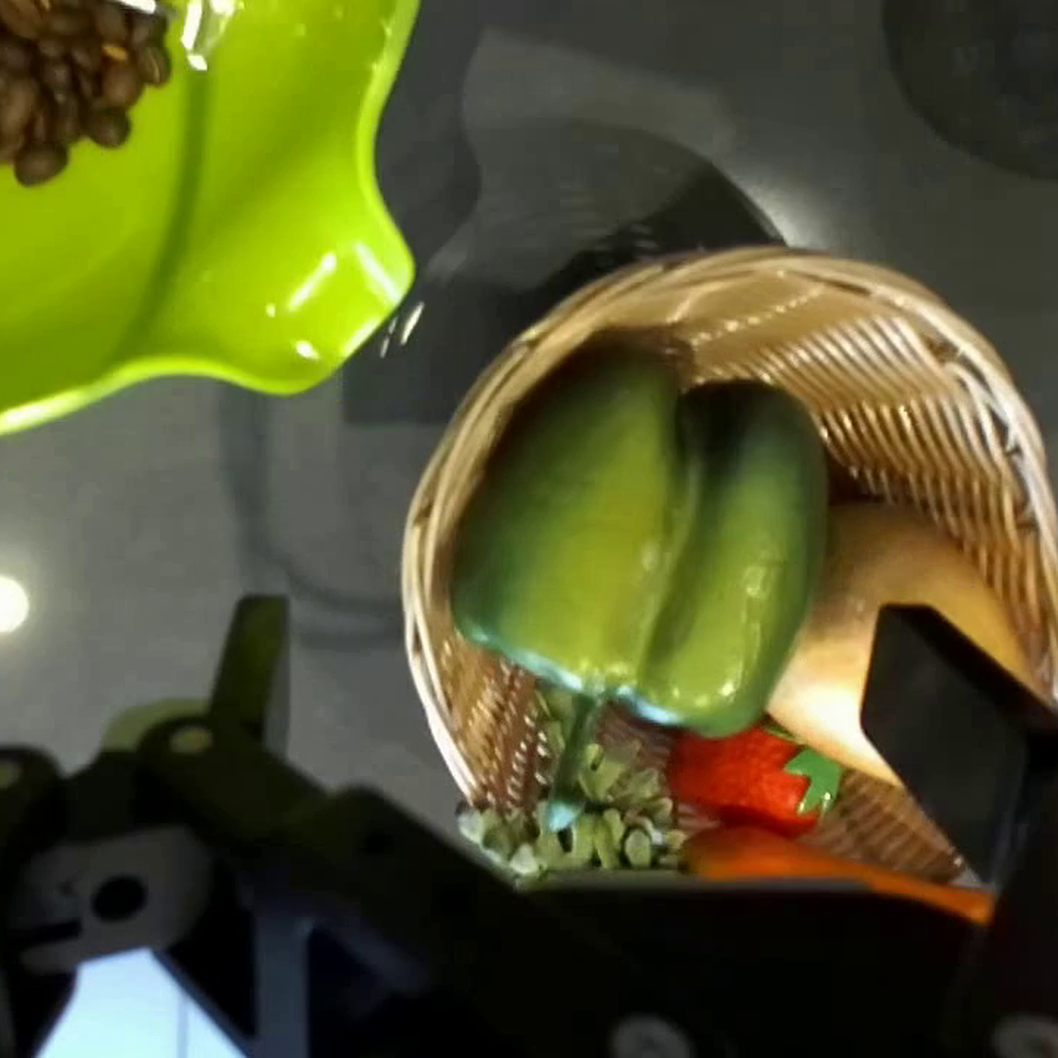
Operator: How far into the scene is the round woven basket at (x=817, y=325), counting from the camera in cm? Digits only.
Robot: 24.6
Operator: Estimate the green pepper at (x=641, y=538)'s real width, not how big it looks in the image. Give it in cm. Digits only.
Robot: 7.5
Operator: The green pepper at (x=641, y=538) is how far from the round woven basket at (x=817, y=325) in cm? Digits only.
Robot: 6.9
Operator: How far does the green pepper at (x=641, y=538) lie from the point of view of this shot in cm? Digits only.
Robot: 22.6
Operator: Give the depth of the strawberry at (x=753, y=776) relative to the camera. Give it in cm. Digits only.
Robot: 31.1
